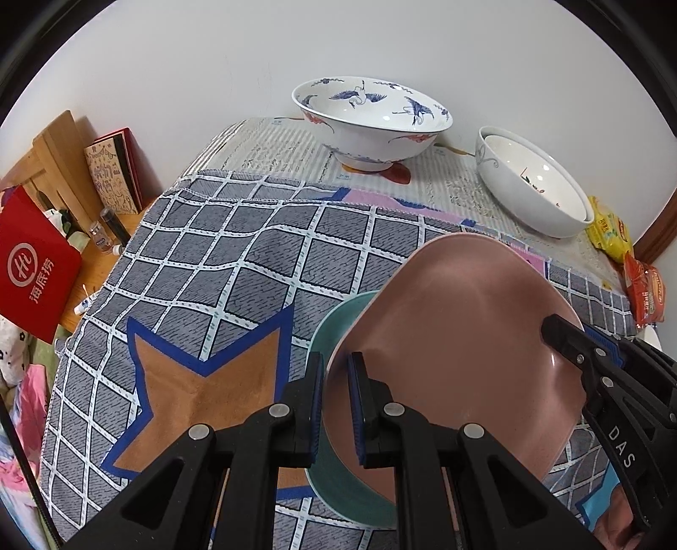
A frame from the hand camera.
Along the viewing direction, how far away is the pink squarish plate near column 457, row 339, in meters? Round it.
about 0.14m

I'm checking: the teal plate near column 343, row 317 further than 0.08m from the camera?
yes

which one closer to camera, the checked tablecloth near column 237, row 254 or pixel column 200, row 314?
pixel column 200, row 314

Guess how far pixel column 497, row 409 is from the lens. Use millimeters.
about 127mm

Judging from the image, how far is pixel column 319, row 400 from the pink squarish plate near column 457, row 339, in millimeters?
about 95mm

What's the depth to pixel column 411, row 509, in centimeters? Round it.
about 4cm

